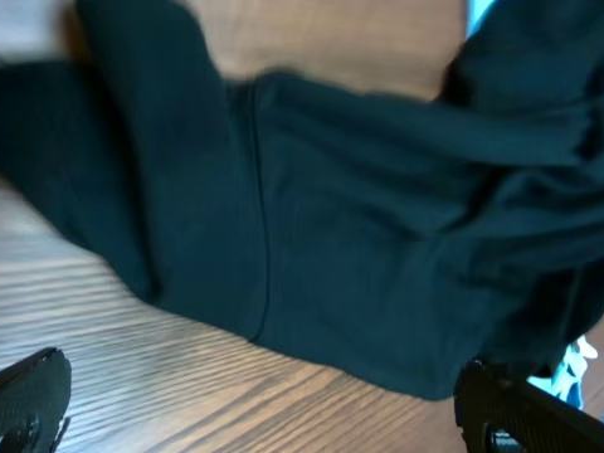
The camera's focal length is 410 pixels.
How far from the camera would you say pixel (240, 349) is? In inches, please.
Estimated at 8.1 inches.
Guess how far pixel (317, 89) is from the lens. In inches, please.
Pixel (317, 89) sits about 7.8 inches away.
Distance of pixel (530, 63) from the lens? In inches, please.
It's 11.7 inches away.
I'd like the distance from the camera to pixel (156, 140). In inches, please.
6.0 inches or so.
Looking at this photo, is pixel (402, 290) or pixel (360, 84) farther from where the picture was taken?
The farther one is pixel (402, 290).
